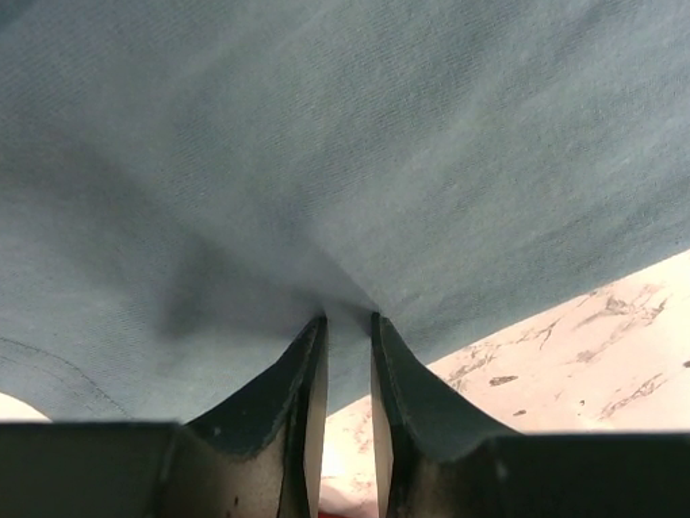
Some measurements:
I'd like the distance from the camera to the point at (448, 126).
about 11 cm
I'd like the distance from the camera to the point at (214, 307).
about 14 cm
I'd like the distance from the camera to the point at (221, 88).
about 10 cm
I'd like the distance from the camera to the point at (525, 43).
about 10 cm
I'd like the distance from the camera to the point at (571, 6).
about 9 cm
